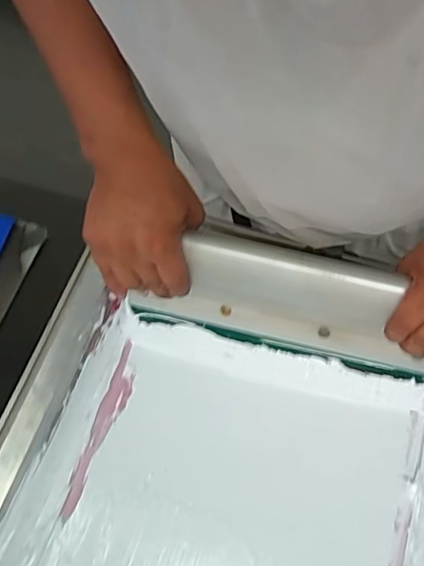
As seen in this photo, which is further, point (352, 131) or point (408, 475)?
point (408, 475)

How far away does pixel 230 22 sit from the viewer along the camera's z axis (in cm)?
24.5

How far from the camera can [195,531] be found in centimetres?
44.1

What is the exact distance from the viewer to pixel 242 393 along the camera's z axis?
1.565 ft

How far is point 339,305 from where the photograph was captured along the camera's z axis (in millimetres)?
434

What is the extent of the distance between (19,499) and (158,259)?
0.265m

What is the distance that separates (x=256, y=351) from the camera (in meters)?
0.482

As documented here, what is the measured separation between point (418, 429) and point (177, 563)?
0.251 metres

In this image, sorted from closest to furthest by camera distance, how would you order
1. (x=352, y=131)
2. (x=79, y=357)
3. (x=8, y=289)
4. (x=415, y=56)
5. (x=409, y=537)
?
(x=415, y=56) < (x=352, y=131) < (x=409, y=537) < (x=79, y=357) < (x=8, y=289)

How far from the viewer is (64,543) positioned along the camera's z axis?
1.504ft

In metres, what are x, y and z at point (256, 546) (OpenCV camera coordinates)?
(0.042, 0.236, 0.429)

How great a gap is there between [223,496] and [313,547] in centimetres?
9.3

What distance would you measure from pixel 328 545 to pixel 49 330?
337mm

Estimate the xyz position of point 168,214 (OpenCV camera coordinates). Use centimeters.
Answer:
(-3.0, -5.3, 40.4)

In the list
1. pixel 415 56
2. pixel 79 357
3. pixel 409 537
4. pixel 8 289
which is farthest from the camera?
pixel 8 289

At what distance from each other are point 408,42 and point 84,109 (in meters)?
0.282

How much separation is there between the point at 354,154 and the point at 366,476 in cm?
30.1

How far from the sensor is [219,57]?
0.893 feet

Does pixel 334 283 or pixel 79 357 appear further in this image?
pixel 79 357

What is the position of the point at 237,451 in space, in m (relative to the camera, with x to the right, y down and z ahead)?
(0.028, 0.161, 0.462)

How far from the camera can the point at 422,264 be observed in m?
0.359

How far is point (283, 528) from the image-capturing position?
43.2cm

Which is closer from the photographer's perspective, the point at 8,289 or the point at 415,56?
the point at 415,56
